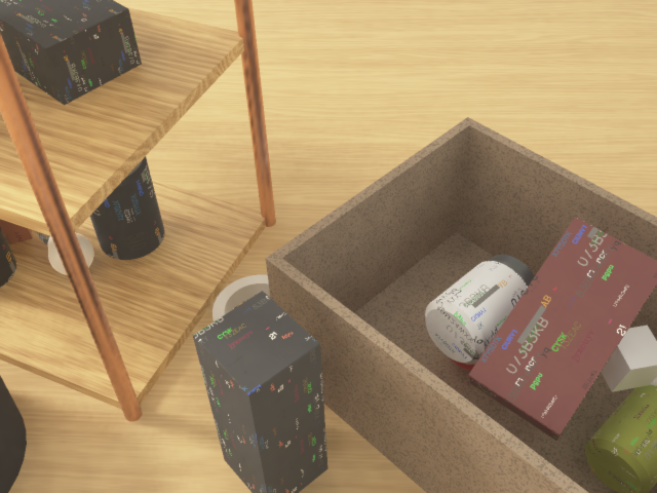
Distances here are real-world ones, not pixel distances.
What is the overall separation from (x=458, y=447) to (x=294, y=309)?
20.1cm

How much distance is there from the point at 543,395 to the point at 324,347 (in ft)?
0.67

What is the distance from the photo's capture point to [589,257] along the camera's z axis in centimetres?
71.1

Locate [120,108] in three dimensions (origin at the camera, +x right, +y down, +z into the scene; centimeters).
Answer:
(-19.3, -12.8, 72.3)

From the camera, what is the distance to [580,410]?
2.614 ft

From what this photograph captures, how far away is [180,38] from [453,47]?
0.60 m

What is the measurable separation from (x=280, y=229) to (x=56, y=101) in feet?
1.13

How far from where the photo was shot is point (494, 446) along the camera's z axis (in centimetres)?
60.1

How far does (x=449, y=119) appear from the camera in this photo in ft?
3.75

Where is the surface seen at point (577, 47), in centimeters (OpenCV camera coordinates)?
(40.5, -32.3, 126.5)

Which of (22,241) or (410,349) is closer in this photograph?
(410,349)

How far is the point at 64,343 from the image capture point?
0.86 metres

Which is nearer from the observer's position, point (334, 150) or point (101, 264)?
point (101, 264)

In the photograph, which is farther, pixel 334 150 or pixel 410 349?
pixel 334 150

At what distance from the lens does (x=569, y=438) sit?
775 mm

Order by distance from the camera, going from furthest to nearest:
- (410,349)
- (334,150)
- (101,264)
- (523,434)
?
(334,150)
(101,264)
(410,349)
(523,434)

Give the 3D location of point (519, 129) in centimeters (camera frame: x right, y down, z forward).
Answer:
(27.6, -16.8, 112.2)

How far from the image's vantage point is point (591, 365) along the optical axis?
0.68m

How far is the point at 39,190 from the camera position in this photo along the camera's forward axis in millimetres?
574

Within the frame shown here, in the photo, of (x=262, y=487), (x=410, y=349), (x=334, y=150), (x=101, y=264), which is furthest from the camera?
(x=334, y=150)

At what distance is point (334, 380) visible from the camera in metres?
0.76

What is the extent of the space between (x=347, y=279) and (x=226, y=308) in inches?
5.82

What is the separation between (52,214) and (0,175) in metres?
0.10
